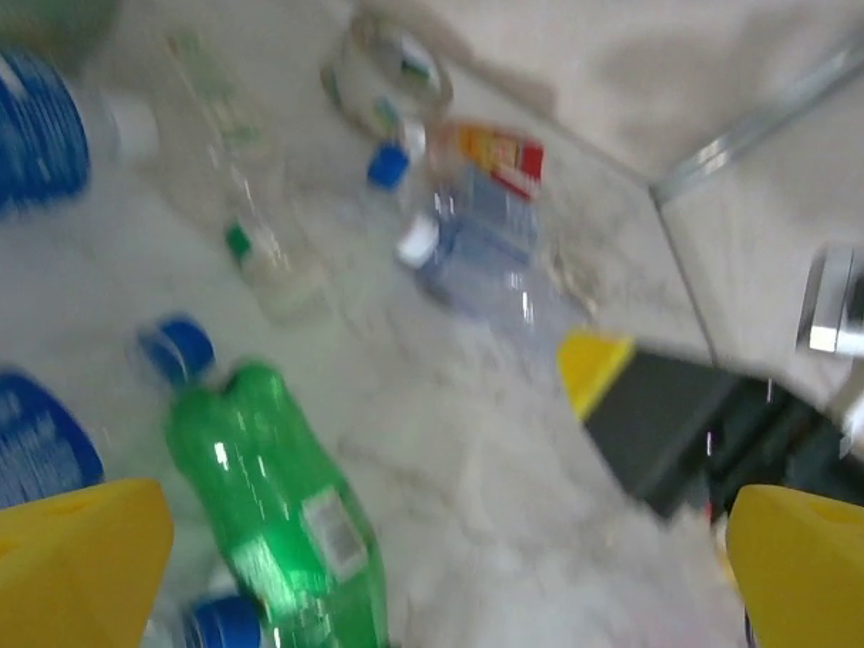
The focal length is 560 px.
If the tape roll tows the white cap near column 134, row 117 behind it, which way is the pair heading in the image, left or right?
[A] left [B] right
B
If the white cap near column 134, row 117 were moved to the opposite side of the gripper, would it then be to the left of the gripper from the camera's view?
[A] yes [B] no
B
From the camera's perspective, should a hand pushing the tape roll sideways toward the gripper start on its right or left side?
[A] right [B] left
B
